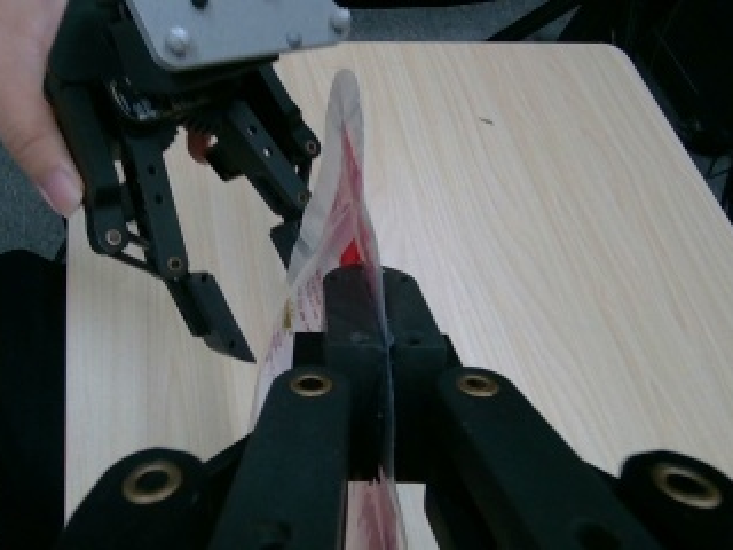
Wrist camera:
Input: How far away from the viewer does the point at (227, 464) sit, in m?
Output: 0.064m.
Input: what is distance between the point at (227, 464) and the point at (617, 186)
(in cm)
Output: 51.8cm.
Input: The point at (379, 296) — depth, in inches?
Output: 3.6in.
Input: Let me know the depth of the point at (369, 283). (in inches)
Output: 3.8in.
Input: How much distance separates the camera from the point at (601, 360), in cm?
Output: 41.1cm.
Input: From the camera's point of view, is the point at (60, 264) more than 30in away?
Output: No.
